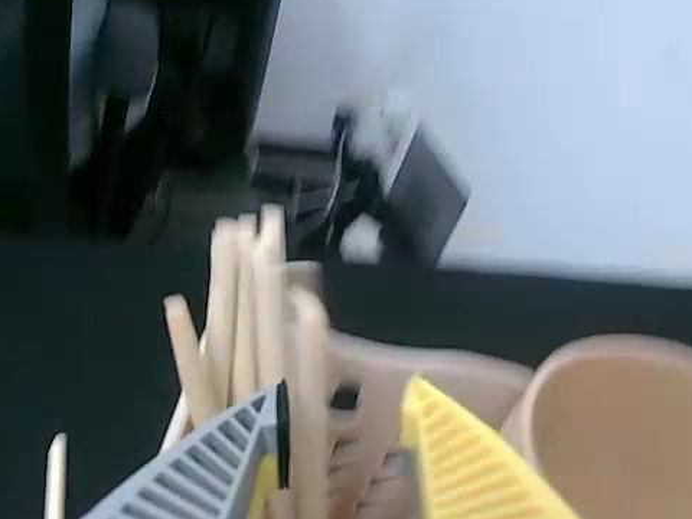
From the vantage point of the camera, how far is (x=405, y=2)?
1.42m

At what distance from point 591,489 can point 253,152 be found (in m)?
1.53

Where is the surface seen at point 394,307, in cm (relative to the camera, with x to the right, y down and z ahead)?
(3.2, 3.2, 43.5)

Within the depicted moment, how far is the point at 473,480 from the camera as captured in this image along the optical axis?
9.9cm

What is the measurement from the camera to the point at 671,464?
178 millimetres

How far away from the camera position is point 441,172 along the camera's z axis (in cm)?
129.0

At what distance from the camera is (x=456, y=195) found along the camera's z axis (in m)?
1.25

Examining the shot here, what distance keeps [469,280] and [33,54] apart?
390 millimetres

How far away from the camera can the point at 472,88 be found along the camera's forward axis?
1209 mm

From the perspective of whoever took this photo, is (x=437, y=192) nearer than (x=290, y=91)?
Yes

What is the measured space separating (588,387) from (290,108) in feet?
5.03

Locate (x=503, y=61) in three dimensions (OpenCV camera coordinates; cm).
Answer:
(26.4, -33.2, 112.4)

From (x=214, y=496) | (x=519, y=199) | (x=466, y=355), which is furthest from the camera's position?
(x=519, y=199)

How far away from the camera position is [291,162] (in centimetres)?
165.4

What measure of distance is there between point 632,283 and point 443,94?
0.83m

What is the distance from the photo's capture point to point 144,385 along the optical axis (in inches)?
13.16

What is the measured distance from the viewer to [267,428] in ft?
0.37

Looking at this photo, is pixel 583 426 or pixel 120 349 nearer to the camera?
pixel 583 426

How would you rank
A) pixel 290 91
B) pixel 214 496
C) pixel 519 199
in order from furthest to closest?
pixel 290 91 → pixel 519 199 → pixel 214 496

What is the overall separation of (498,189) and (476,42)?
27.5 cm

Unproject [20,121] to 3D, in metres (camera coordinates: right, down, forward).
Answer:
(-0.281, -0.119, 0.565)

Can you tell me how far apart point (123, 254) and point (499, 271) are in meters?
0.27

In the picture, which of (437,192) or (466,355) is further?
(437,192)
